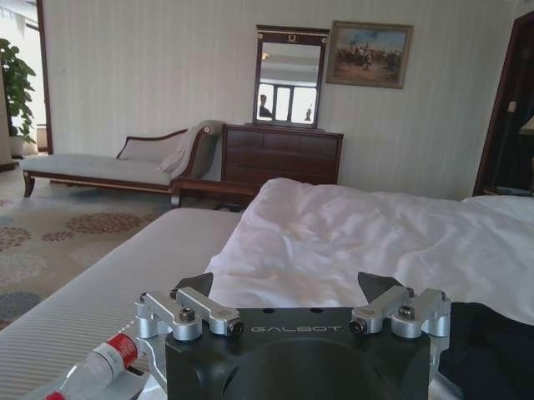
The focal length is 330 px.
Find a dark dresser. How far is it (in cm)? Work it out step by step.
Location: (260, 153)
Opposite edges: (222, 152), (339, 158)
Size in pixels = √((339 - 222)² + (158 - 152)²) = 117 px
Actual size ≈ 112.9 cm
Distance = focal length × actual size / size in pixels = 330 × 112.9 / 117 = 318.4 cm
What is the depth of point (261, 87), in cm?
343.8
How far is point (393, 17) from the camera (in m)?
3.24
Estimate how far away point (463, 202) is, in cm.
163.0
